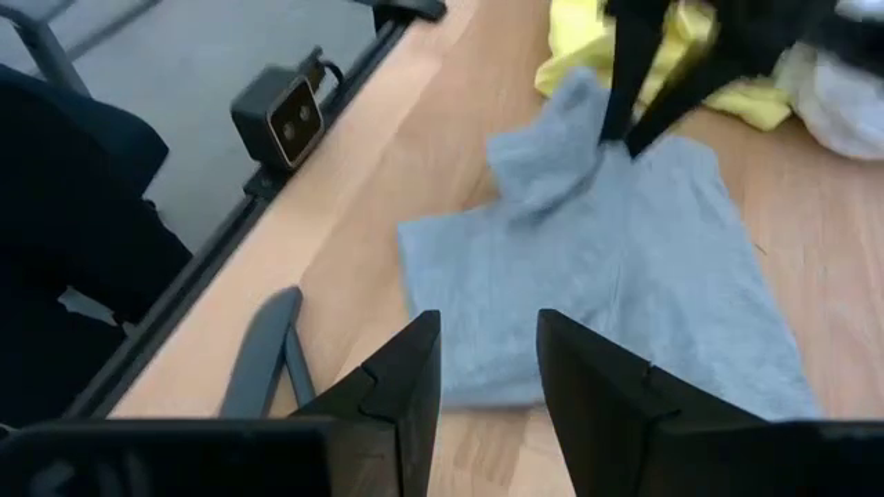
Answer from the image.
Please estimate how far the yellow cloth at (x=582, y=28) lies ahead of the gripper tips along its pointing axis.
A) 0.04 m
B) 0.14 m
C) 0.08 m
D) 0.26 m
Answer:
D
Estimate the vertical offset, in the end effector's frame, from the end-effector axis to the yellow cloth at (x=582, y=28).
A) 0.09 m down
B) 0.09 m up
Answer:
B
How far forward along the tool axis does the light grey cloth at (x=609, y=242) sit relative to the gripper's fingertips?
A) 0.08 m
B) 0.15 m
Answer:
B
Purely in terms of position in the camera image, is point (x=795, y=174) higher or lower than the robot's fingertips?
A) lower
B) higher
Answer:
B
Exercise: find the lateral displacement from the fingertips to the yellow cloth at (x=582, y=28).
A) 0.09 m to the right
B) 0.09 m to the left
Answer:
A
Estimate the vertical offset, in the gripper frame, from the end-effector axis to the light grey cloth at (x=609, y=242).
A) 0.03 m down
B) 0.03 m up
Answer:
A
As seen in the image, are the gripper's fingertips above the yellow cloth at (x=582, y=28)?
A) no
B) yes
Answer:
A
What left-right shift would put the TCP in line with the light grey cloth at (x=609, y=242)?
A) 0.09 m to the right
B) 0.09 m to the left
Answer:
A
